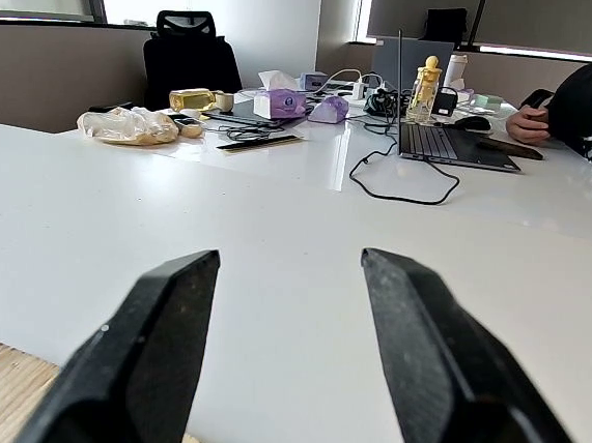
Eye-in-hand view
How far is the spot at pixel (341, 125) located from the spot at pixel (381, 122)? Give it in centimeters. 14.2
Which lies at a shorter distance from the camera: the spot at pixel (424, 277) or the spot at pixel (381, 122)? spot at pixel (424, 277)
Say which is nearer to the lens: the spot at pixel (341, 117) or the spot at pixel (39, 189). spot at pixel (39, 189)
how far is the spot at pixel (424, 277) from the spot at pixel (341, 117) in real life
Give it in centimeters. 92.1
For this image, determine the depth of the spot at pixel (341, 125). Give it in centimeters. 89.8
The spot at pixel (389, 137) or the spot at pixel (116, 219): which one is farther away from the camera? spot at pixel (389, 137)
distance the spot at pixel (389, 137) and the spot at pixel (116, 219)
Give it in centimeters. 66.0
